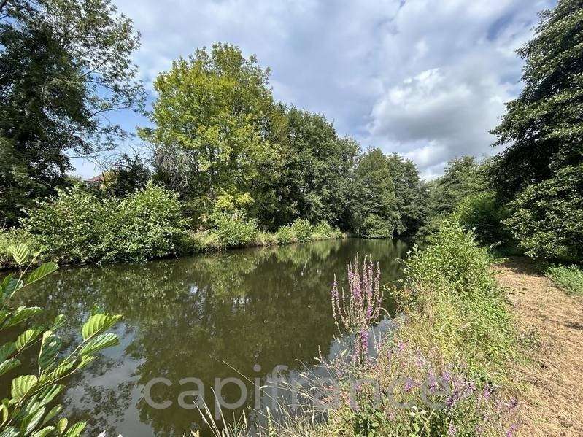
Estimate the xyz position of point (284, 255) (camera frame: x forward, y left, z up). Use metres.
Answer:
(16.86, 0.43, -2.24)

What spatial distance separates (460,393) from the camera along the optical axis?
6.70 feet

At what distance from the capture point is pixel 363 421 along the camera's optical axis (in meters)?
2.19

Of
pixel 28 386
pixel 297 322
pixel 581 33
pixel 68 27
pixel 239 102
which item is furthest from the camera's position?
pixel 239 102

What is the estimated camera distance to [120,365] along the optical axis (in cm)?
442

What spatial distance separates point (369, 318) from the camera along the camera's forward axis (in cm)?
237

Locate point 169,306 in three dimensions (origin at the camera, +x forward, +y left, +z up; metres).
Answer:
(6.99, 3.04, -2.20)

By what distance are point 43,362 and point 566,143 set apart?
12617 millimetres

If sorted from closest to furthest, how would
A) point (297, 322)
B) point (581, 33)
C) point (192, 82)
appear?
point (297, 322) < point (581, 33) < point (192, 82)

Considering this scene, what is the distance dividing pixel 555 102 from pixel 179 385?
1283 cm

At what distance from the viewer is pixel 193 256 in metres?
14.9

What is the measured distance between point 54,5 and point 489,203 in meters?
23.0

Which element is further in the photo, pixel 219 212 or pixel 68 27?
pixel 219 212

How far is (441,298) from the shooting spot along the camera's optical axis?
16.6 ft

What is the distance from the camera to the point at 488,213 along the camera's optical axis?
595 inches

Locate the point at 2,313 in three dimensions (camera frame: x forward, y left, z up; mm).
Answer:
(795, 820, -269)

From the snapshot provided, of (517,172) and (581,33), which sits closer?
(581,33)

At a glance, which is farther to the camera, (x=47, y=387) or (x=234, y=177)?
(x=234, y=177)

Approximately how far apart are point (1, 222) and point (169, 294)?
8.64 m

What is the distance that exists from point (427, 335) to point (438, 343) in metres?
0.41

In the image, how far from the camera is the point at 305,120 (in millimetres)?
28195

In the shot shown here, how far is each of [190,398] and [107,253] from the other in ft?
33.5

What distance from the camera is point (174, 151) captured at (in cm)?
1879
